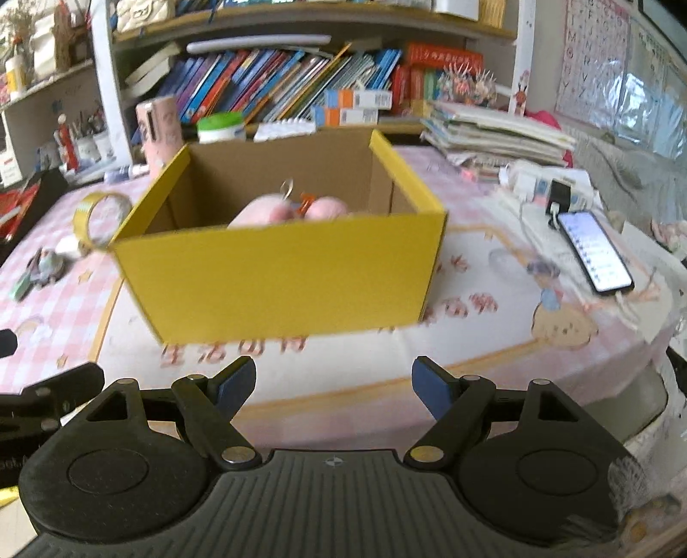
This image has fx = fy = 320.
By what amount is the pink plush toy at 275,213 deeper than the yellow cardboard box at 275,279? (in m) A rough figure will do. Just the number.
0.06
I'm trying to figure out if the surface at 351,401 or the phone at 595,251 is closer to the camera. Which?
surface at 351,401
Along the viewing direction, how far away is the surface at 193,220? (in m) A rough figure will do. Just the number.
0.37
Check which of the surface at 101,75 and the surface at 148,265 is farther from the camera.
surface at 101,75
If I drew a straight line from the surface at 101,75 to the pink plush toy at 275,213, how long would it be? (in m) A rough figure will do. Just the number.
0.58
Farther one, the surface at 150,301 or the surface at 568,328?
surface at 568,328
